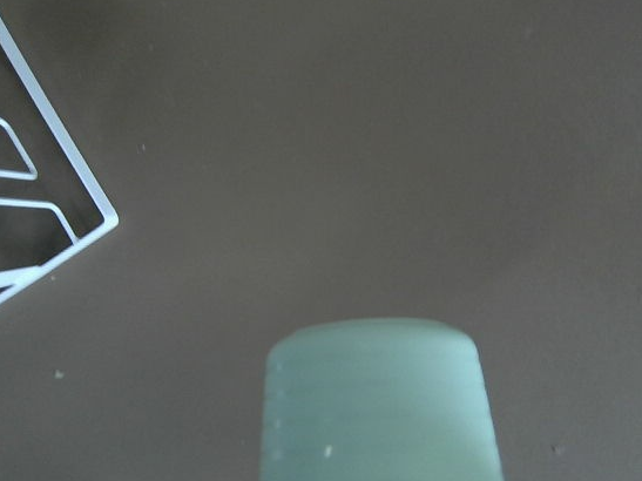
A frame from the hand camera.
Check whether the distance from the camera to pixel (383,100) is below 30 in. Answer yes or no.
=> yes
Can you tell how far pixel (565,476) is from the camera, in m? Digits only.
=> 0.317
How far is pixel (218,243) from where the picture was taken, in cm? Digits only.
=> 34.1
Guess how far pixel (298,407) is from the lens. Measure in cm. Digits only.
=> 12.1
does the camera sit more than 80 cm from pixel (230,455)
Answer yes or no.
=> no
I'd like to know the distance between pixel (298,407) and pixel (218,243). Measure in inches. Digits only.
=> 9.1
